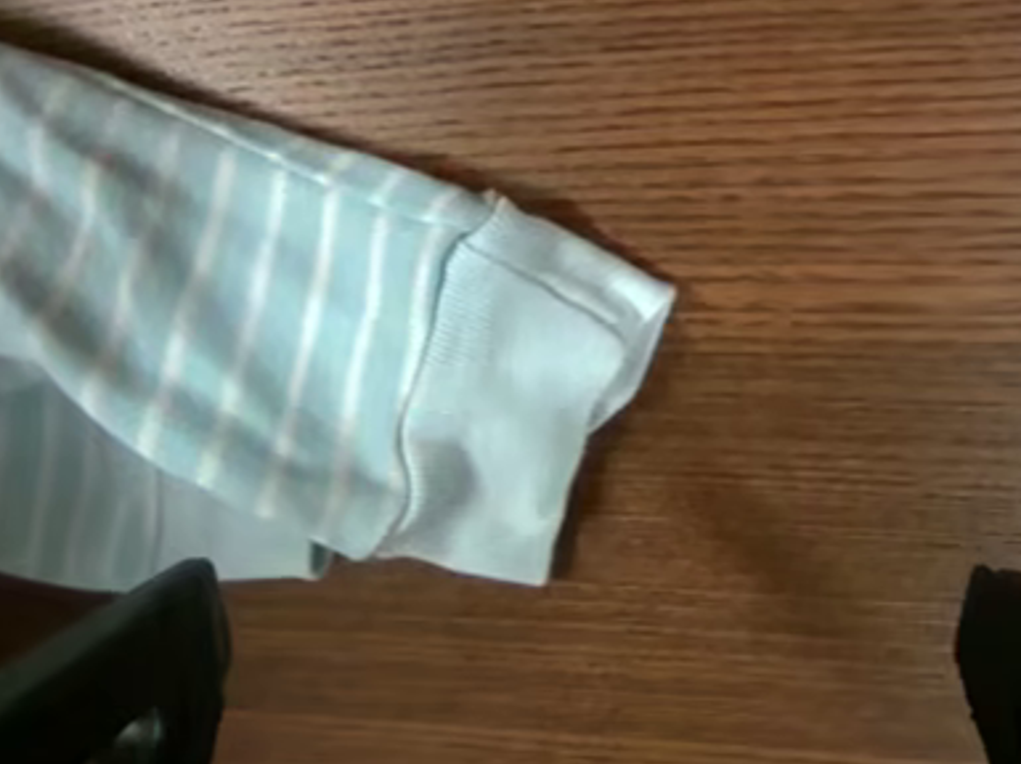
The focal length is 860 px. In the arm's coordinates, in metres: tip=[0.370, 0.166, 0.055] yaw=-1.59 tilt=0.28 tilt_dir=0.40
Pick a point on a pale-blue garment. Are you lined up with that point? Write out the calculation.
Pale-blue garment: pixel (171, 340)
Going straight down, the gripper lands at: (654, 417)
Offset right in the image ≈ -0.094 m
Offset up in the image ≈ 0.011 m
Image right, in the arm's axes = (cos(yaw), sin(yaw)) = (cos(-1.59), sin(-1.59)) = (-0.019, -1.000)
Image up, in the arm's axes = (-sin(yaw), cos(yaw)) = (1.000, -0.019)
Move = offset right · image right + offset up · image up = -0.094 · (-0.019, -1.000) + 0.011 · (1.000, -0.019) = (0.013, 0.094) m
Target = tip + move = (0.370, 0.166) + (0.013, 0.094) = (0.383, 0.260) m
Distance to move = √(0.013² + 0.094²) = 0.095 m
Lined up (within 0.02 m)? 0.095 ≥ 0.02, so no
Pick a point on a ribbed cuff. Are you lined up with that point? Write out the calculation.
Ribbed cuff: pixel (552, 314)
Going straight down, the gripper lands at: (654, 417)
Offset right in the image ≈ -0.018 m
Offset up in the image ≈ 0.020 m
Image right, in the arm's axes = (cos(yaw), sin(yaw)) = (cos(-1.59), sin(-1.59)) = (-0.019, -1.000)
Image up, in the arm's axes = (-sin(yaw), cos(yaw)) = (1.000, -0.019)
Move = offset right · image right + offset up · image up = -0.018 · (-0.019, -1.000) + 0.020 · (1.000, -0.019) = (0.020, 0.018) m
Target = tip + move = (0.370, 0.166) + (0.020, 0.018) = (0.390, 0.184) m
Distance to move = √(0.020² + 0.018²) = 0.027 m
Lined up (within 0.02 m)? 0.027 ≥ 0.02, so no
